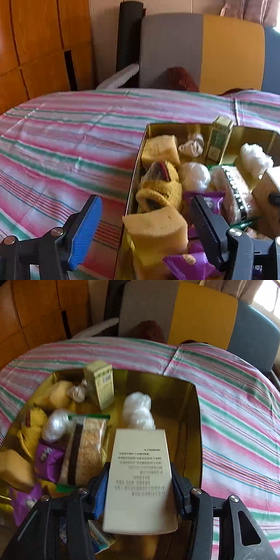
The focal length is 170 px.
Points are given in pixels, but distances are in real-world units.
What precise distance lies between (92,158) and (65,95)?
0.43 meters

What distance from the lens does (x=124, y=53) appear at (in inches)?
40.72

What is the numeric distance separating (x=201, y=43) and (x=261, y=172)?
86.0 centimetres

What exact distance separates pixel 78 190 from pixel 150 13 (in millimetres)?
1239

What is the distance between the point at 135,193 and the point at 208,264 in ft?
0.40

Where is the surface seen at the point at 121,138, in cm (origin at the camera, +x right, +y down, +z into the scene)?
(-3.9, -0.4, 36.9)

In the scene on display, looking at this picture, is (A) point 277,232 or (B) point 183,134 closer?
(A) point 277,232

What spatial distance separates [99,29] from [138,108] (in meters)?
1.11

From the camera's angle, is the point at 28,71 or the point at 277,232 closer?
the point at 277,232

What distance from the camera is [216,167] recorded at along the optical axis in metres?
0.23

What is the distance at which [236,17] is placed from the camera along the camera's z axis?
796 millimetres

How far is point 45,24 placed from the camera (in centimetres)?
73.1

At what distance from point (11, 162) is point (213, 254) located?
436mm

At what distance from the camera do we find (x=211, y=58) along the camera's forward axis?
2.738 ft

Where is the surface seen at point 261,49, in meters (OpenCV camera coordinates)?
(0.676, -0.531, 0.699)

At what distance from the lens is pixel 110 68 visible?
1.32m

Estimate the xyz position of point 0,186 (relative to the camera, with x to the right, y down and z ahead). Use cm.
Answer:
(-30.0, 9.2, 27.0)

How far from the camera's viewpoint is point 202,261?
12.7cm

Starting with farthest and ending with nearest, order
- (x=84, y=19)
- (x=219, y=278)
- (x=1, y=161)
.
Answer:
(x=84, y=19)
(x=1, y=161)
(x=219, y=278)

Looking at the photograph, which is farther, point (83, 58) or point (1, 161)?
point (83, 58)

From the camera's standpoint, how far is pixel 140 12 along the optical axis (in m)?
0.94

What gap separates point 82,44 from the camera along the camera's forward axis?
1105 millimetres

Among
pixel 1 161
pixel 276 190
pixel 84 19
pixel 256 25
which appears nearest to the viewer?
pixel 276 190
